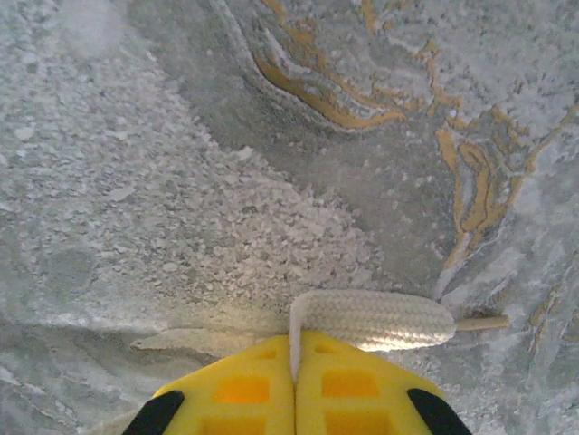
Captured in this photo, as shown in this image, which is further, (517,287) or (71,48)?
(517,287)

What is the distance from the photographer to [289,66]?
7.6 cm

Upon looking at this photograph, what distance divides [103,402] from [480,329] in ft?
0.346

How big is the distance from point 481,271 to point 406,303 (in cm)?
2.2

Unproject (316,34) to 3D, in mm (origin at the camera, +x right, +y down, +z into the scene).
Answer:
(5, -39, 74)

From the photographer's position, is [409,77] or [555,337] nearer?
[409,77]

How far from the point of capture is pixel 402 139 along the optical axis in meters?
0.081

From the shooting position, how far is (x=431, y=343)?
9.4cm

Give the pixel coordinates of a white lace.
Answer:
(375, 319)

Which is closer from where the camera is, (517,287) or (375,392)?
(375,392)

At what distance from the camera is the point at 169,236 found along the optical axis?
84 mm

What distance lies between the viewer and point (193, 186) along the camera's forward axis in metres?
0.081

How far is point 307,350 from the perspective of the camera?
8.1 cm

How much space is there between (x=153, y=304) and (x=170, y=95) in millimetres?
50

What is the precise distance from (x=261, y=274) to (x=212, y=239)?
1.5 cm

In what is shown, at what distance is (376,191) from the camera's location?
8.4 centimetres

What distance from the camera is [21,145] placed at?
76 millimetres

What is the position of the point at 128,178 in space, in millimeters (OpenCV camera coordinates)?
(-37, -9, 79)
